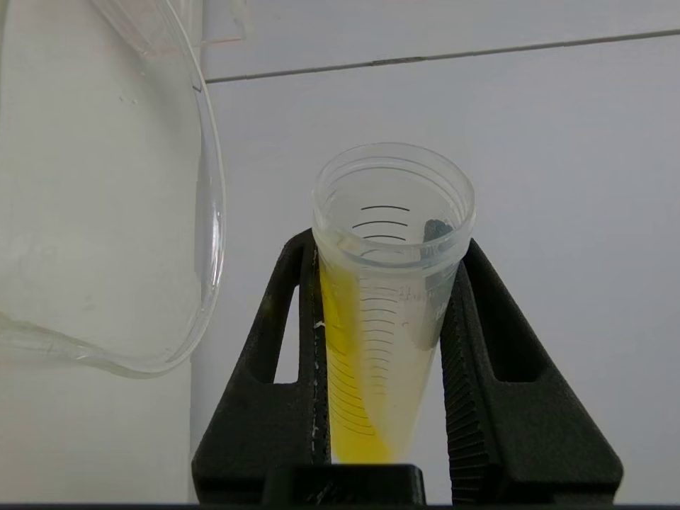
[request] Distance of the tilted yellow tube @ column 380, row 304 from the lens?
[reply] 10.2 cm
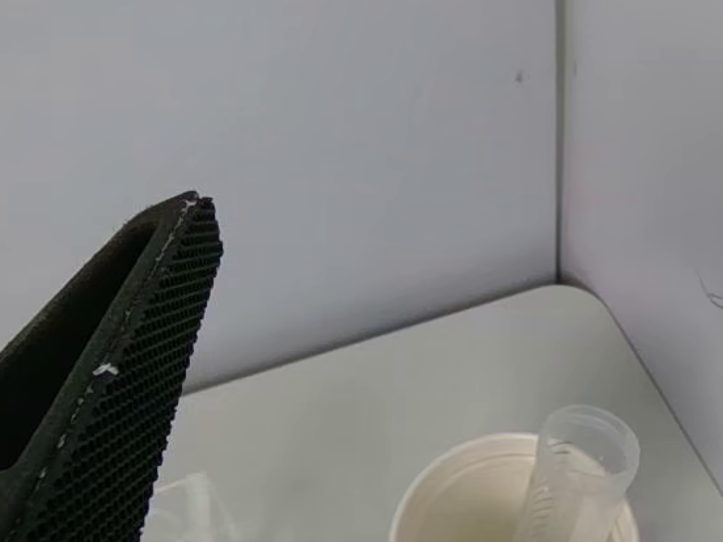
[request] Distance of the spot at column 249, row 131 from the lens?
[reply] 36.4 cm
